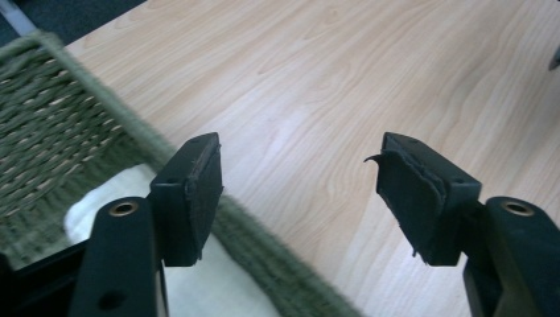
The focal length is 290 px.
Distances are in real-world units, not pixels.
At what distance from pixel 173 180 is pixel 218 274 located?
15.7cm

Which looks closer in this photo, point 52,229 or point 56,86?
point 56,86

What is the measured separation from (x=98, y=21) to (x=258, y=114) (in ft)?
4.44

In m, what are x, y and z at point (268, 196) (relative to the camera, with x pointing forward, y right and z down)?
(0.252, -0.010, 0.033)

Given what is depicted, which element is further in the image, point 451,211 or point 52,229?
point 52,229

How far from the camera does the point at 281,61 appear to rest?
32.0 centimetres

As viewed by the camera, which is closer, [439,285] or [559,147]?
[439,285]

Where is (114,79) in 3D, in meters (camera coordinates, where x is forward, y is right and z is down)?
(0.303, -0.176, -0.084)

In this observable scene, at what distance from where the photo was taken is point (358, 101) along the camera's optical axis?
0.985ft

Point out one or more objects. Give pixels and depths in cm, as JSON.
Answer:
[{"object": "white cloth", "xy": [198, 284], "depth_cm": 20.6}]

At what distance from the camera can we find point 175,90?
0.30 m

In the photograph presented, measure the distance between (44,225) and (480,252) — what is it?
28.9cm

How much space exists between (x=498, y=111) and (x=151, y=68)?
0.38 meters

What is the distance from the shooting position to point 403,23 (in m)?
0.36

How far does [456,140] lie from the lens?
283 mm

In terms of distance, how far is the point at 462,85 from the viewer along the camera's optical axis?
0.32 meters

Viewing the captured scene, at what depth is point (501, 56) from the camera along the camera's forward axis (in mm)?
338

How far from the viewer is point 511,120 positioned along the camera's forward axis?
11.69 inches
